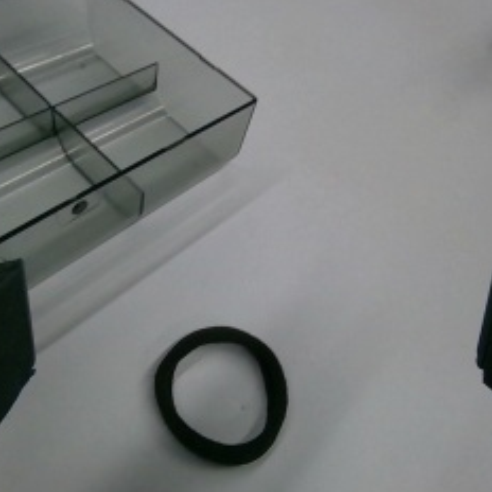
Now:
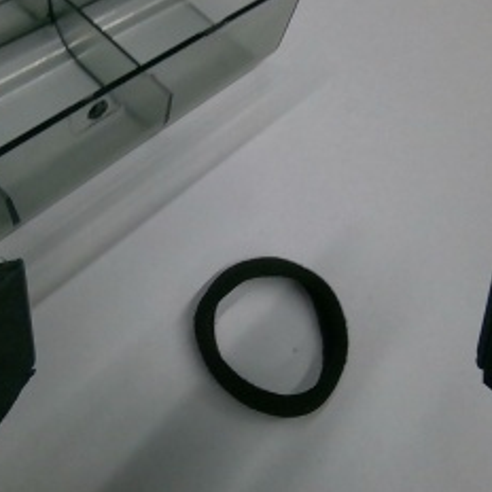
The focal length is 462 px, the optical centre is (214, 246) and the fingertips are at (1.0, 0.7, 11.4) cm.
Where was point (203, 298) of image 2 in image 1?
[163, 361]
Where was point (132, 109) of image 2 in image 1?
[115, 202]
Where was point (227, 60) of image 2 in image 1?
[198, 162]
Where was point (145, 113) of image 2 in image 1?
[126, 205]
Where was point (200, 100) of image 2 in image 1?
[171, 196]
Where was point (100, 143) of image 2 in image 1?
[85, 231]
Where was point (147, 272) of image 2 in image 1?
[118, 338]
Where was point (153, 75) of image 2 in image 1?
[130, 178]
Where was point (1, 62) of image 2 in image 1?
[12, 166]
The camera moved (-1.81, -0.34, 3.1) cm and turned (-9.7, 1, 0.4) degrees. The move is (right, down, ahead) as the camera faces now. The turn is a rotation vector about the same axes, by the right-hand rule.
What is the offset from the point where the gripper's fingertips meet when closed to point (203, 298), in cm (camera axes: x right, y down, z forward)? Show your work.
In image 1: (163, 361)
Lens distortion: small
Corrected for the turn = (163, 361) rotated by (9.7, -1, -0.4) degrees = (157, 281)
Disparity in x = 157 − 203 = -46 px
Pixels from centre = 157 − 214 = -57 px
Depth = (focal length × move right − pixels from centre × move ahead) ÷ disparity = (462 × (-1.81) − (-57) × 3.1) ÷ (-46) = (-836.22 − (-176.7)) ÷ (-46) = -659.52 ÷ (-46) = 14.3 cm
Right of the camera = (x − centre x) × depth ÷ focal length = (203 − 214) × 14.3 ÷ 462 = -0.3 cm
Down from the camera = (y − centre y) × depth ÷ focal length = (298 − 246) × 14.3 ÷ 462 = 1.6 cm
From the fingertips = (right, down, depth) − fingertips = (-0.3, 1.6, 14.3) − (1.0, 0.7, 11.4) = (-1.3, 0.9, 2.9) cm
Is that point where the fingertips would close? no
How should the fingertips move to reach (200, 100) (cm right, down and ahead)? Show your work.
In image 1: (171, 196)
Lens distortion: small
Corrected for the turn = (171, 196) rotated by (9.7, -1, -0.4) degrees = (161, 115)
Disparity in x = 161 − 200 = -39 px
Pixels from centre = 161 − 214 = -53 px
Depth = (focal length × move right − pixels from centre × move ahead) ÷ disparity = (462 × (-1.81) − (-53) × 3.1) ÷ (-39) = (-836.22 − (-164.3)) ÷ (-39) = -671.92 ÷ (-39) = 17.2 cm
Right of the camera = (x − centre x) × depth ÷ focal length = (200 − 214) × 17.2 ÷ 462 = -0.5 cm
Down from the camera = (y − centre y) × depth ÷ focal length = (100 − 246) × 17.2 ÷ 462 = -5.4 cm
From the fingertips = (right, down, depth) − fingertips = (-0.5, -5.4, 17.2) − (1.0, 0.7, 11.4) = (-1.5, -6.1, 5.8) cm
Is that point where the fingertips would close? no
